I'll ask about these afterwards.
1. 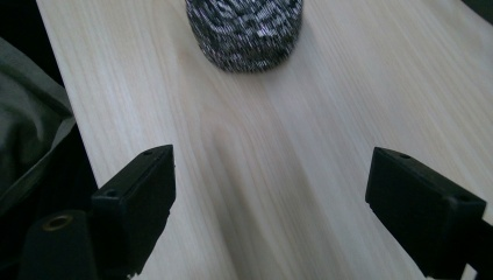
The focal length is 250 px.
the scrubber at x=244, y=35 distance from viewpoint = 115 millimetres
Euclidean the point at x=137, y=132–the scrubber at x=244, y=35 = 79 millimetres
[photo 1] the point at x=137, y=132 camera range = 142 millimetres
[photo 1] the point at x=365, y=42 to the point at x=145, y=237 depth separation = 82 millimetres
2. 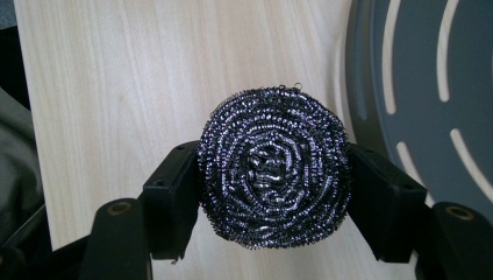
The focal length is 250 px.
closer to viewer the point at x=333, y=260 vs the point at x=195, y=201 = The point at x=195, y=201
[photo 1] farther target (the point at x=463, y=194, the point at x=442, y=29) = The point at x=442, y=29
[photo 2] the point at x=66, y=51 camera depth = 191 millimetres
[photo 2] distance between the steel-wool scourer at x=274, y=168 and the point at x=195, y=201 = 30 millimetres
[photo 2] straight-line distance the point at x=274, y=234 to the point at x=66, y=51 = 206 millimetres
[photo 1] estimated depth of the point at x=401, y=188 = 76 millimetres
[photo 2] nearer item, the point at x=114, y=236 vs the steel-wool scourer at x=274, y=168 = The point at x=114, y=236
